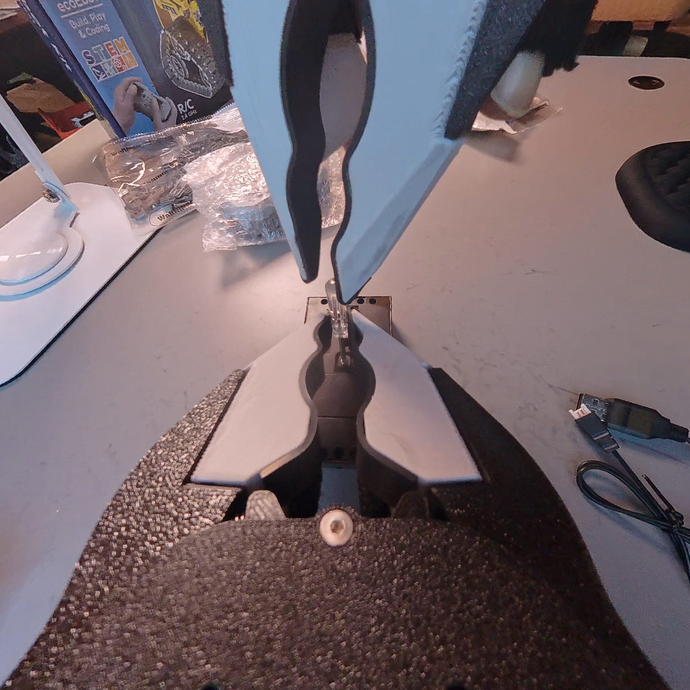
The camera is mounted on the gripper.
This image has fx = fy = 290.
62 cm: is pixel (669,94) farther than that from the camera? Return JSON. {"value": false}
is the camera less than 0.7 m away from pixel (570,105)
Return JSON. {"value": true}
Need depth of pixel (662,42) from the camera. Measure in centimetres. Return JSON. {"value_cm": 81.8}
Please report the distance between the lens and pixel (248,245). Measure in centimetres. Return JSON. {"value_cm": 26.3}
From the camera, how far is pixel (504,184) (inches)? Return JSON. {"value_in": 10.9}
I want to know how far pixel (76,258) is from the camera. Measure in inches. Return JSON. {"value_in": 10.4}
